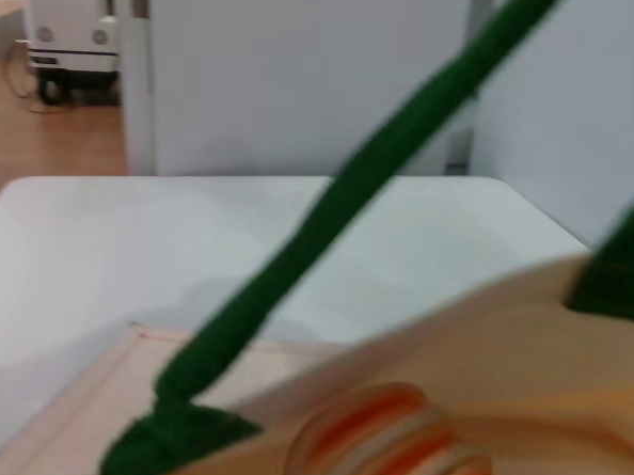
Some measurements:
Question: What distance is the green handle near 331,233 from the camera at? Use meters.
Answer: 0.200 m

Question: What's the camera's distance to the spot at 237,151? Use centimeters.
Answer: 77.9 cm

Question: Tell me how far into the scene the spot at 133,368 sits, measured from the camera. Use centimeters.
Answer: 40.6 cm

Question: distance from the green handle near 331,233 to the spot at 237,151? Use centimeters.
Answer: 59.6 cm

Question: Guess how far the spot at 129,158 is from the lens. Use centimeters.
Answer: 76.7 cm

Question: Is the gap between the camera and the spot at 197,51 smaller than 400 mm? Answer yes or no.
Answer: No

